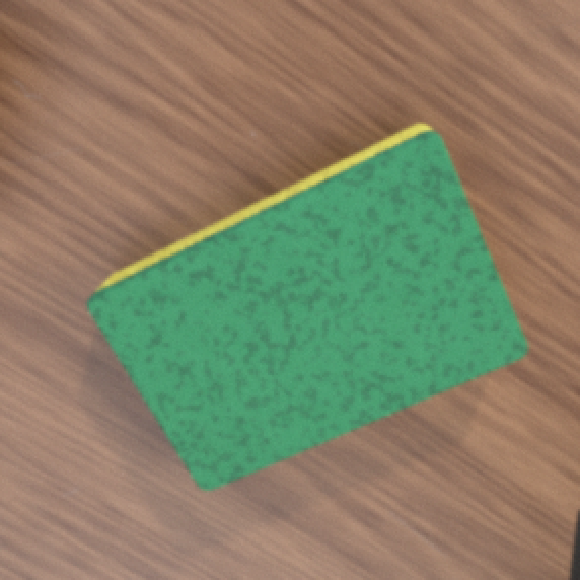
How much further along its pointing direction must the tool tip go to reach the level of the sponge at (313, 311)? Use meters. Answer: 0.130 m
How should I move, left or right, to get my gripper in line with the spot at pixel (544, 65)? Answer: right
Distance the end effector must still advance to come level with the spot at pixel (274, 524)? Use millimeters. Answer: 157 mm
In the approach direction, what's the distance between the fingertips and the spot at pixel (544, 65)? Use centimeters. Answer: 15.4 cm
